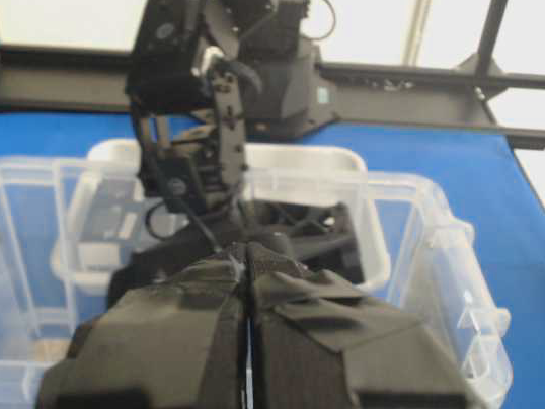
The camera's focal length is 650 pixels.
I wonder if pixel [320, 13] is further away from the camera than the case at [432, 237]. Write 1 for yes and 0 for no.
1
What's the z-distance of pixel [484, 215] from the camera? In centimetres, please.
around 67.2 cm
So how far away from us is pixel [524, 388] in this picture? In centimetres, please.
around 49.1 cm
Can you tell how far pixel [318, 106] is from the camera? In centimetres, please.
around 81.5 cm
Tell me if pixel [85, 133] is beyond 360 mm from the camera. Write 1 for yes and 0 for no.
1
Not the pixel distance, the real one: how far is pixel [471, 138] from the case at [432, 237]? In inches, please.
around 17.7 in
